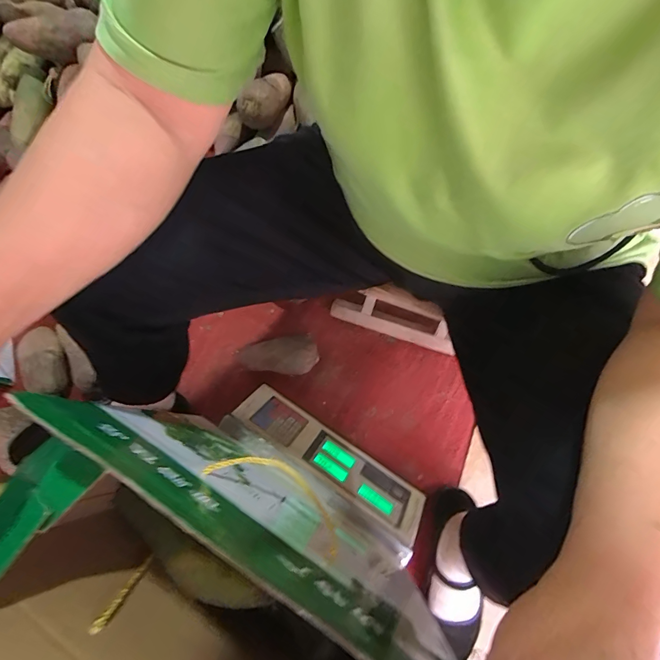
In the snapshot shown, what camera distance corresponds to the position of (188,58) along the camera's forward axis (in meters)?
0.218

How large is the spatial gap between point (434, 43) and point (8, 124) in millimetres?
952

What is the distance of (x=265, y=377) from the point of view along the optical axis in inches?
26.43

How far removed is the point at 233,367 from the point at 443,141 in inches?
22.06

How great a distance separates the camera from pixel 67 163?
23.0 centimetres

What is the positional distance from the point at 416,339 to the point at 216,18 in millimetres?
561

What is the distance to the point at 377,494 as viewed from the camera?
0.575 m

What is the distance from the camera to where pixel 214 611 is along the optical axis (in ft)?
1.227

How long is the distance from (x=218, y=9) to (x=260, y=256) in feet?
0.618

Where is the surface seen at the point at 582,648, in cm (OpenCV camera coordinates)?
(9.6, 12.2, 14.0)

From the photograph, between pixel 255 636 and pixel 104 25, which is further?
pixel 255 636

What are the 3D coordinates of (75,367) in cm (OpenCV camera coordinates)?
(-42.2, 6.2, 60.7)

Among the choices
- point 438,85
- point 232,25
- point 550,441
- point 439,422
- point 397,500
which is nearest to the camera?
point 438,85

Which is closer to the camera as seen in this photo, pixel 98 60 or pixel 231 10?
pixel 231 10

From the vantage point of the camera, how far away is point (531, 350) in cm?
44.8

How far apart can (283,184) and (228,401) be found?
0.421 m

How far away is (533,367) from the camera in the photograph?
1.443ft

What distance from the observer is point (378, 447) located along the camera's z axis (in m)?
0.640

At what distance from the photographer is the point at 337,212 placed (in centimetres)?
37.4

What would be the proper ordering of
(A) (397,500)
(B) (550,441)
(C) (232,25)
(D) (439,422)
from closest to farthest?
1. (C) (232,25)
2. (B) (550,441)
3. (A) (397,500)
4. (D) (439,422)

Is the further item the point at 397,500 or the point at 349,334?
the point at 349,334

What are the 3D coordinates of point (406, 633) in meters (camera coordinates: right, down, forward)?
(0.073, 0.289, 0.349)

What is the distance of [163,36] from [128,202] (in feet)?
0.321
